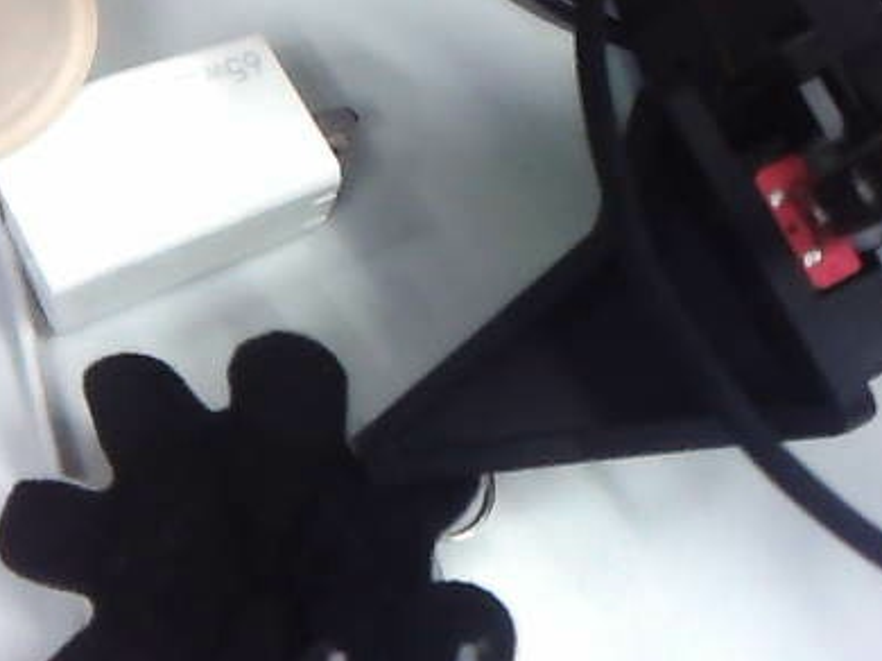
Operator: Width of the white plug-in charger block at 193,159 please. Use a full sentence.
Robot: A grasp on the white plug-in charger block at 193,159 requires a jaw opening of about 4.7 centimeters.
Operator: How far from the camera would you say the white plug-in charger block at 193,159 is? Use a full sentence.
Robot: The white plug-in charger block at 193,159 appears at a camera distance of 22.2 centimeters.
